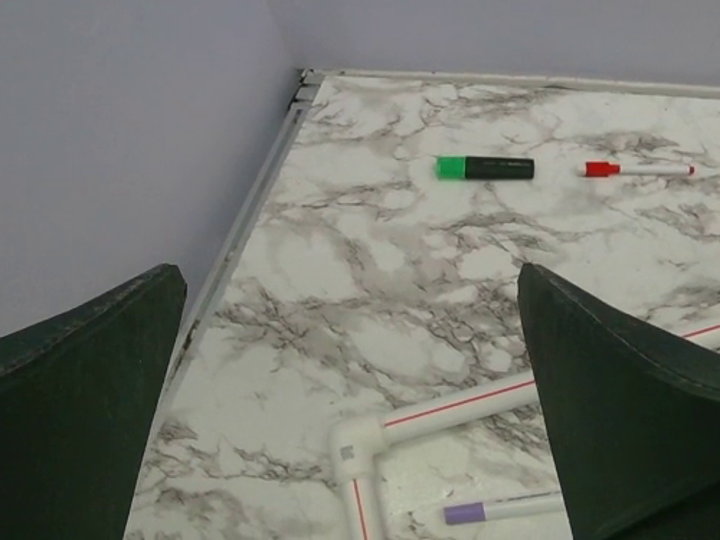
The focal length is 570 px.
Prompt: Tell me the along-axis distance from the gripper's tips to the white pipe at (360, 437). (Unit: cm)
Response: 6.6 cm

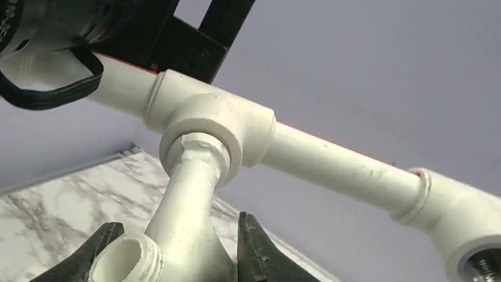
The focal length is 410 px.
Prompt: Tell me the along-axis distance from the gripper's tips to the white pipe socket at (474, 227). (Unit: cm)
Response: 2.2 cm

